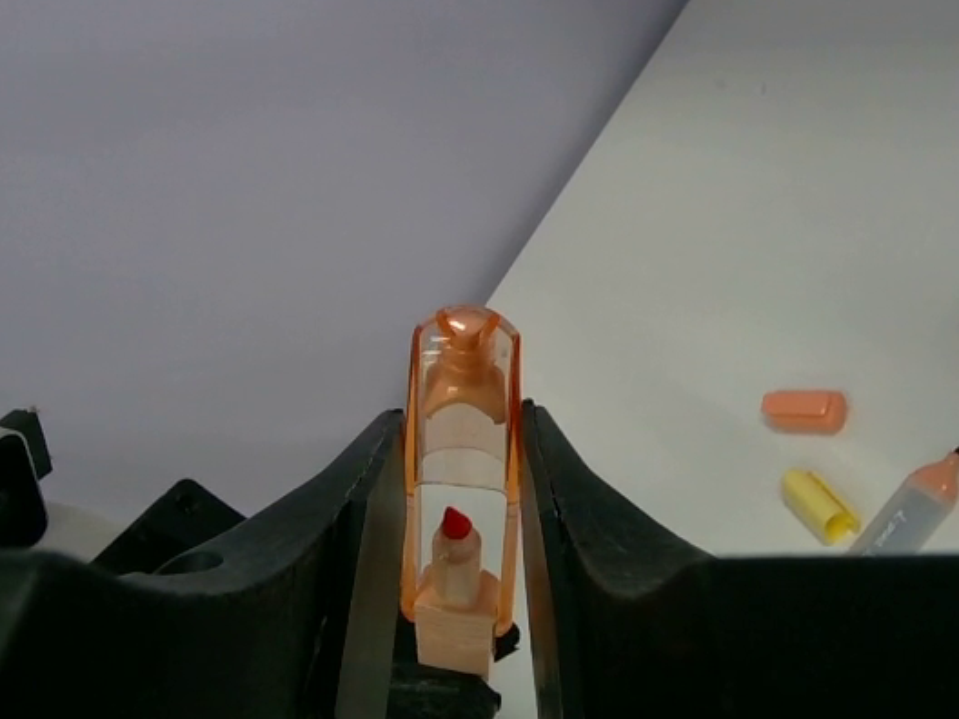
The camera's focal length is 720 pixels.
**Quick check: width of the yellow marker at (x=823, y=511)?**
24 mm.

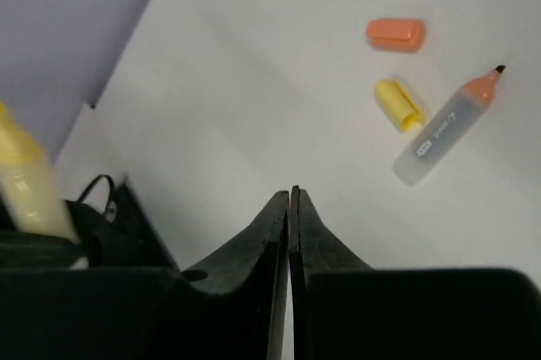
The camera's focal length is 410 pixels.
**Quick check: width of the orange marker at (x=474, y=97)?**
23 mm.

